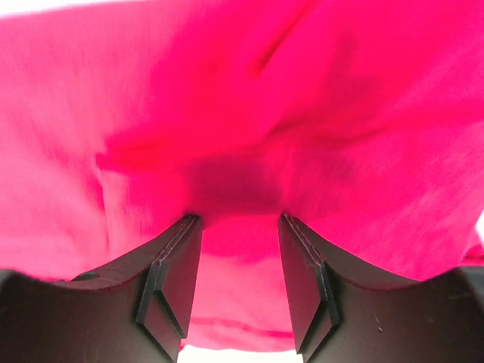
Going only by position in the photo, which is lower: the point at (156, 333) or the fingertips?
the point at (156, 333)
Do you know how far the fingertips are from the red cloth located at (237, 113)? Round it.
6cm
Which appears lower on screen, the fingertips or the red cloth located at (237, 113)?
the fingertips
